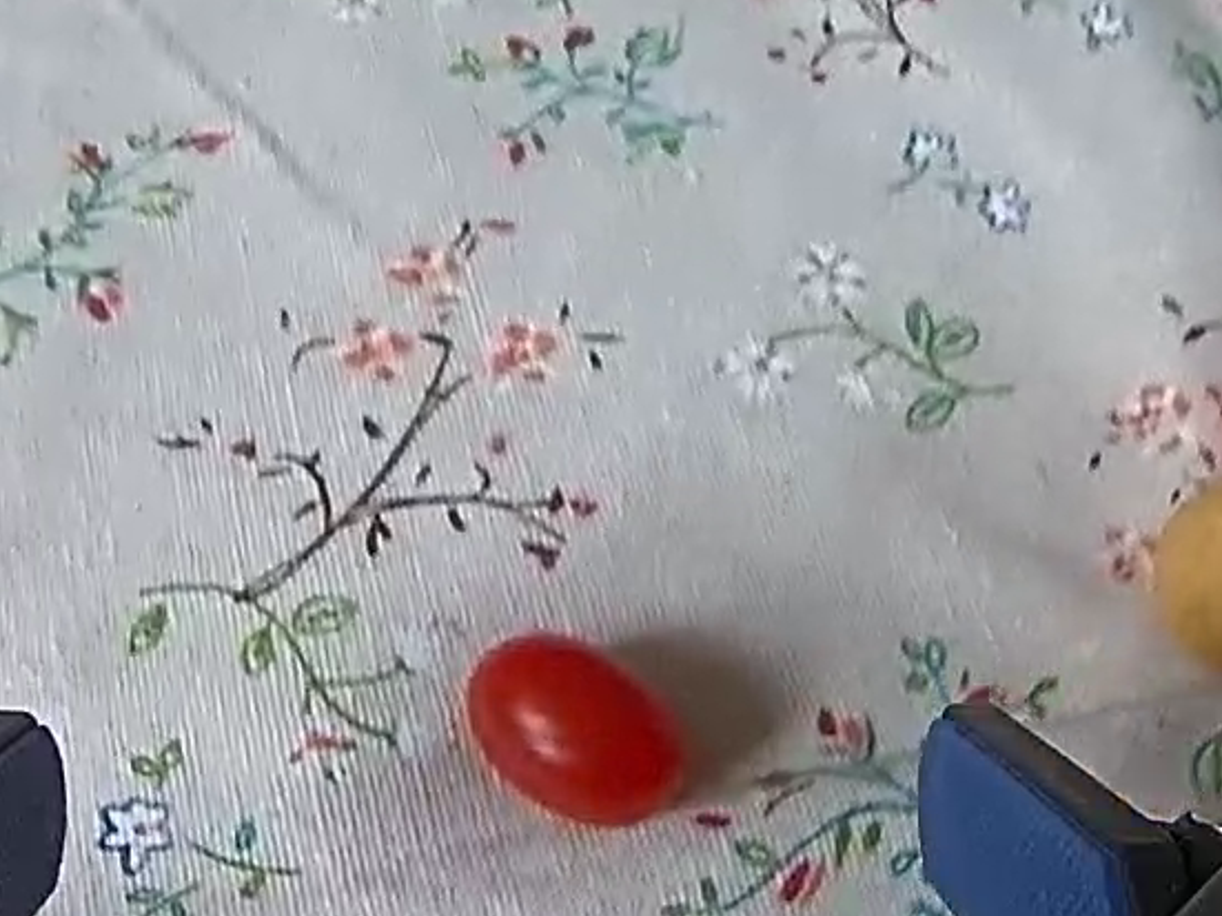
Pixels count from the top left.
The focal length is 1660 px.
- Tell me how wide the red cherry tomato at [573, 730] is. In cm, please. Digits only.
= 2
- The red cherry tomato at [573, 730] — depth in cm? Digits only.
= 18
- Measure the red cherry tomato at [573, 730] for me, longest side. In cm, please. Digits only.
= 3
